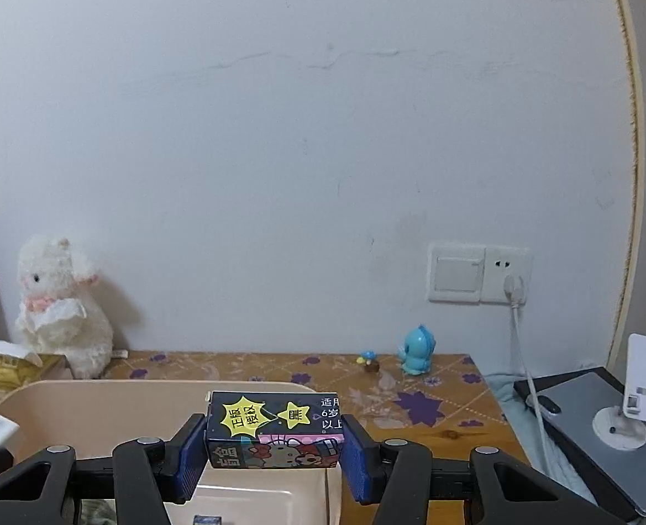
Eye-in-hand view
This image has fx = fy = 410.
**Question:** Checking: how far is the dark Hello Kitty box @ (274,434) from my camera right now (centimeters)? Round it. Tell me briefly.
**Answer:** The depth of the dark Hello Kitty box @ (274,434) is 12 centimetres.

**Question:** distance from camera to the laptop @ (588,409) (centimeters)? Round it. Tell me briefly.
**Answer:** The z-distance from the camera to the laptop @ (588,409) is 51 centimetres.

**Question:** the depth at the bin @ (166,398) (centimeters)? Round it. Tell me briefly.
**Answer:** The bin @ (166,398) has a depth from the camera of 33 centimetres.

